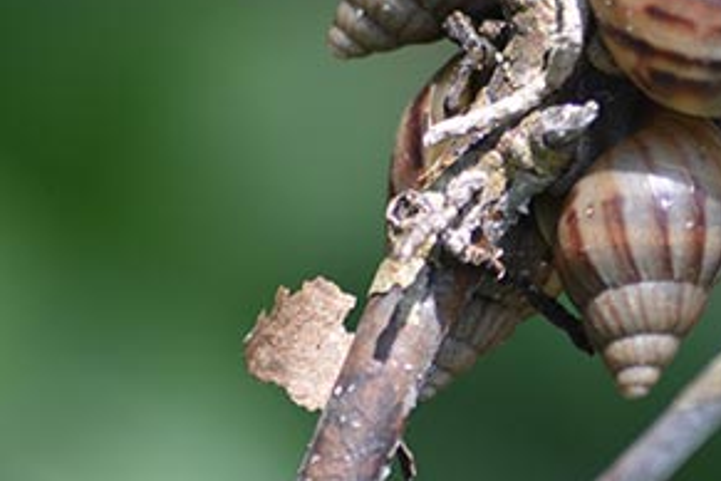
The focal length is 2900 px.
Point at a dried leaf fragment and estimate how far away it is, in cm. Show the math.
Location: (301, 340)
Edge pixels: (286, 392), (325, 278)
Apparent size = sqrt((325 - 286)^2 + (392 - 278)^2) = 120 px
Physical size: about 1.9 cm
Depth = focal length * physical size / apparent size = 2900 * 1.9 / 120 = 45.9 cm
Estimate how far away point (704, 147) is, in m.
0.436
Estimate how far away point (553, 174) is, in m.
0.431
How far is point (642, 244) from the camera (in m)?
0.427
